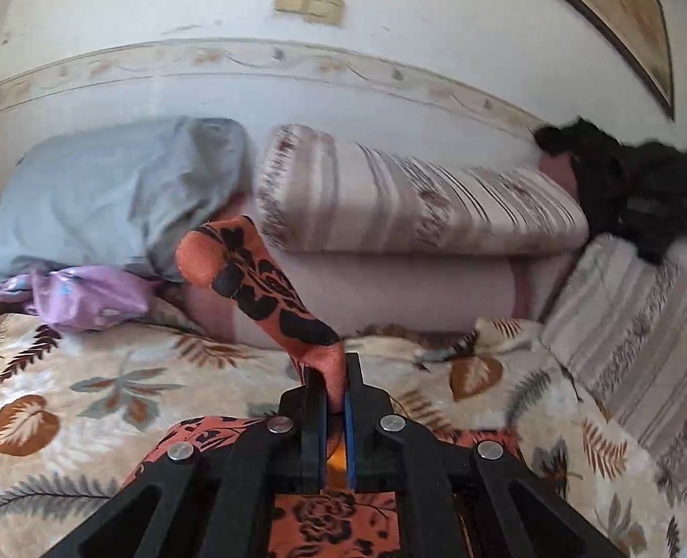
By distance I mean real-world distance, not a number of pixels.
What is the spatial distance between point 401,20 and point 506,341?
2.704 ft

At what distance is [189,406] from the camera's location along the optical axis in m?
0.366

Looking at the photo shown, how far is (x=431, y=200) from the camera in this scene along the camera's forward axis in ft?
1.570

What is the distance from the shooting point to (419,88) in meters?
0.706

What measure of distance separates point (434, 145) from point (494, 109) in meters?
0.240

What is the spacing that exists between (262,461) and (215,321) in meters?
0.508

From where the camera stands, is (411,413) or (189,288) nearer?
(411,413)

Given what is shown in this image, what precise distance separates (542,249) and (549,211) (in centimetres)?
9.6

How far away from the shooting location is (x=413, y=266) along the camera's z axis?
23.61 inches

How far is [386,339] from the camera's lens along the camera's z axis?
0.569m

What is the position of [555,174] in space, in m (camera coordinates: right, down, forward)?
(0.647, -0.316, 0.770)

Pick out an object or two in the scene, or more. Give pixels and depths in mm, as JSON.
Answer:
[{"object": "grey pillow", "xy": [113, 188], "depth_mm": 462}, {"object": "striped cushion", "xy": [408, 198], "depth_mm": 464}, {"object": "purple cloth", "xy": [82, 297], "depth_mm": 363}]

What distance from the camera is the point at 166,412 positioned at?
34.4 cm

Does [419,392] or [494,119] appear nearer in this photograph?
[419,392]

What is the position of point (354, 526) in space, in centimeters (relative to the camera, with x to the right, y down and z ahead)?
(1.5, 25.2, 25.0)

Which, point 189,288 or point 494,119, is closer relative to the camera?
point 189,288

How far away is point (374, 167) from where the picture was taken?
495mm

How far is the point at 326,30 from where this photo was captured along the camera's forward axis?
593 millimetres
